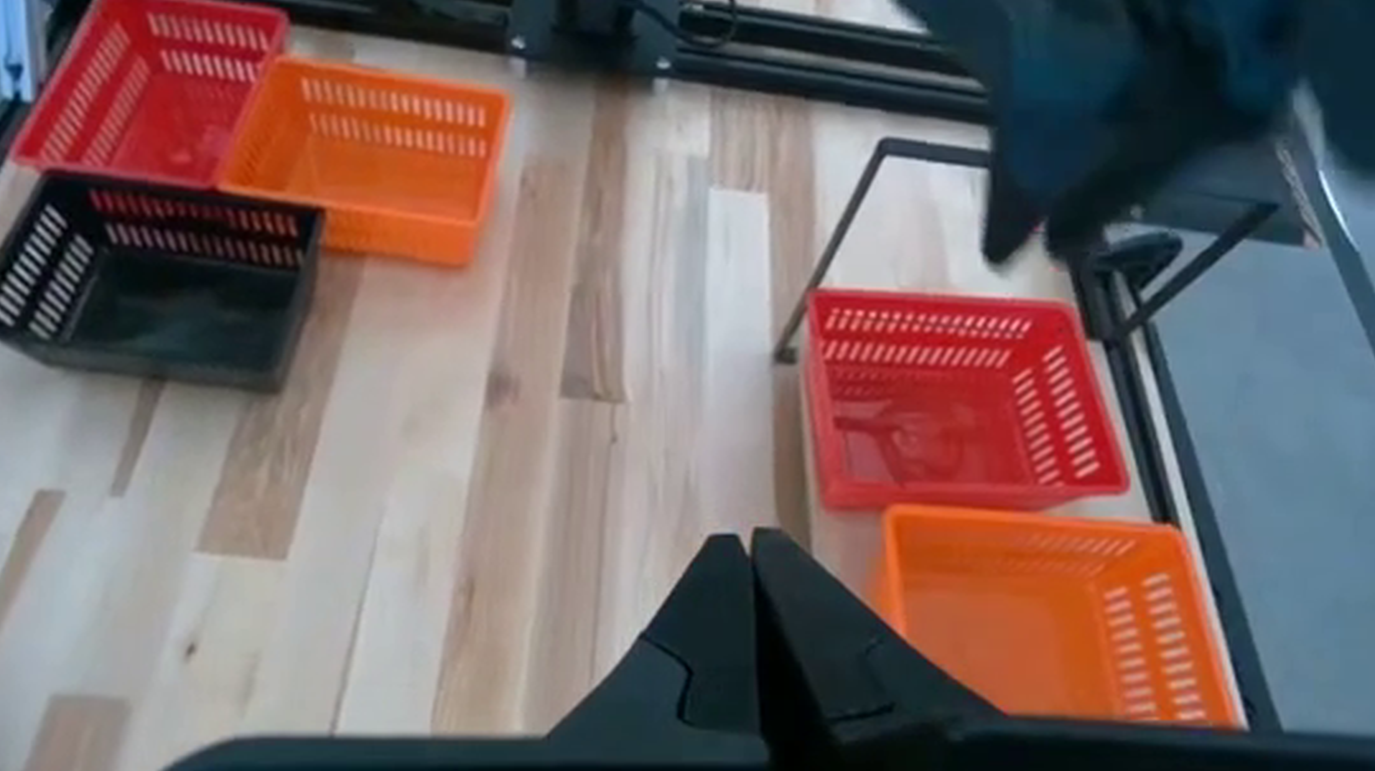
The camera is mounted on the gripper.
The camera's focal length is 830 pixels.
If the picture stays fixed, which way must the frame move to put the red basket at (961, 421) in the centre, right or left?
Right
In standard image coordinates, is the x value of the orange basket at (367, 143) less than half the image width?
Yes
